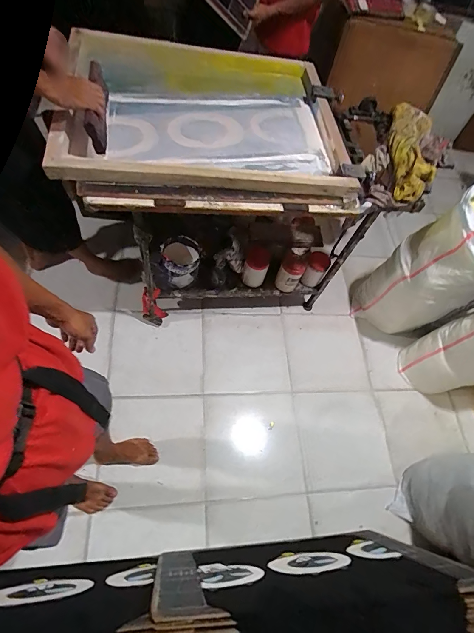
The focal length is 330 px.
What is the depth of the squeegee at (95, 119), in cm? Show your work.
Opposite edges: (98, 63), (95, 153)
True size ~ 25.4 cm
Apparent size = sqrt((98 - 95)**2 + (153 - 63)**2) = 90 px
Depth = focal length * true size / apparent size = 330 * 25.4 / 90 = 93.1 cm
